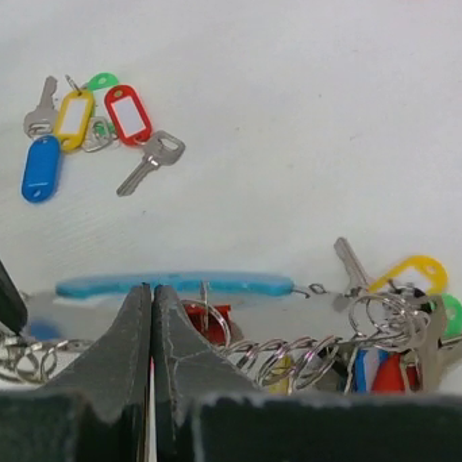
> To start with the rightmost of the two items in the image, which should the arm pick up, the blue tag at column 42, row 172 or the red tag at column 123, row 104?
The red tag
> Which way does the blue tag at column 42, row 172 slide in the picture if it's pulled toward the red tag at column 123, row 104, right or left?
Right
